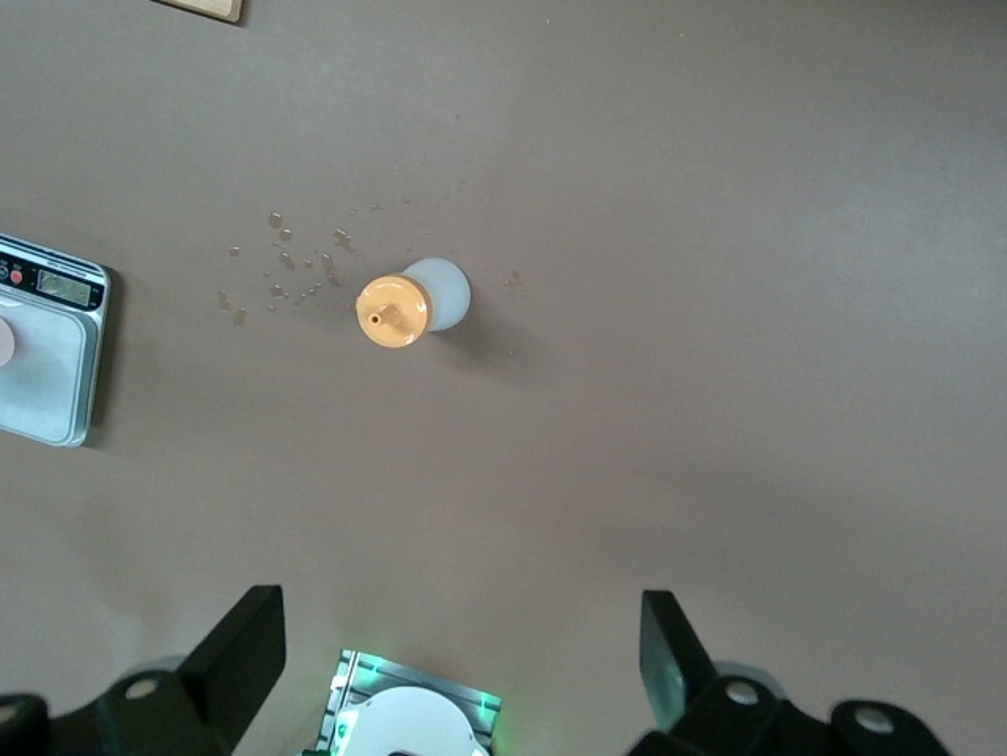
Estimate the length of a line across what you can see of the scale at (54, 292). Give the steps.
Real size ≈ 20.1 cm
Edge pixels: (55, 251), (55, 444)
Size in the image = 444 - 251 = 193 px
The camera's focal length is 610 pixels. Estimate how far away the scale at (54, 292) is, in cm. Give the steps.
Distance from the camera = focal length × real size / size in the image = 610 × 20.1 / 193 = 63.5 cm
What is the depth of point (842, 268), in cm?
56.8
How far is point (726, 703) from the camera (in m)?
0.10
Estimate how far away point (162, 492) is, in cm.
67.9
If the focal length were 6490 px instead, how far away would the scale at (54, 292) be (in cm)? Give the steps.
Distance from the camera = focal length × real size / size in the image = 6490 × 20.1 / 193 = 675.9 cm
